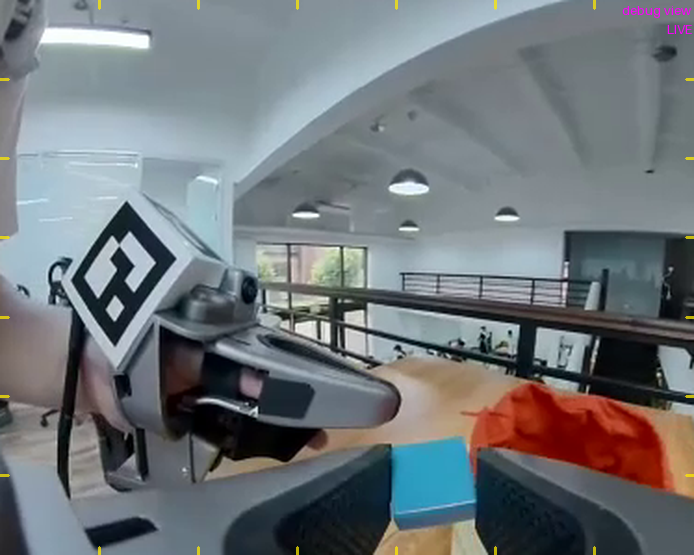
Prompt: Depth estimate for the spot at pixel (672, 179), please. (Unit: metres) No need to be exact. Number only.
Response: 3.1

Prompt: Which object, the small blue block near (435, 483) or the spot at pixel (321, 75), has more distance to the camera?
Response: spot at pixel (321, 75)

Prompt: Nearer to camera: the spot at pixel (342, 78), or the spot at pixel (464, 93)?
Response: spot at pixel (342, 78)

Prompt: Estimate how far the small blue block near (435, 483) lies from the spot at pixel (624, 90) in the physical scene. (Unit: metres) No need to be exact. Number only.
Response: 4.8

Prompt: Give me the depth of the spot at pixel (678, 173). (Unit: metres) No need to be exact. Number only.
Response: 3.0

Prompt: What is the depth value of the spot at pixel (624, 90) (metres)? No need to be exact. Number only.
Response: 2.2

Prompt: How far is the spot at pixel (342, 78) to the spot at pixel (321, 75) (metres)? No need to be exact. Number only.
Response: 0.4

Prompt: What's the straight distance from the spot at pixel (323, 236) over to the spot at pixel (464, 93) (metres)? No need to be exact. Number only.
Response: 4.9

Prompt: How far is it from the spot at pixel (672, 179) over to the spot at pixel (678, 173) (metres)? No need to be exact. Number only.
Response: 0.2

